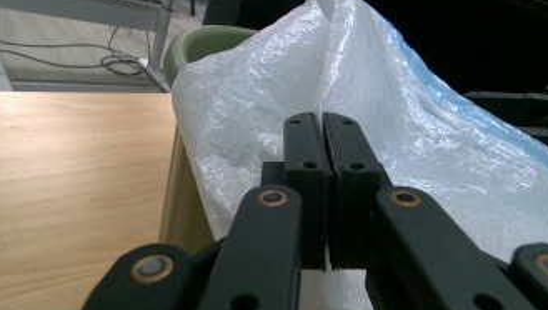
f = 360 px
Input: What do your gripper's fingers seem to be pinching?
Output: They seem to be pinching a piece of translucent white plastic.
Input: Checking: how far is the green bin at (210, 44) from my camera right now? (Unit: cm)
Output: 23 cm
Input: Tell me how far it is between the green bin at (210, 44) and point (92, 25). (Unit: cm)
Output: 259 cm
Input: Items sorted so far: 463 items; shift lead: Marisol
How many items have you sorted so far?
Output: 463 items
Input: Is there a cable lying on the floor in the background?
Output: Yes, there is.
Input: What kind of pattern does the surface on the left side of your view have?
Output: It has a light wood-grain pattern.
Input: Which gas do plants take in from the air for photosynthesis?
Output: Carbon dioxide
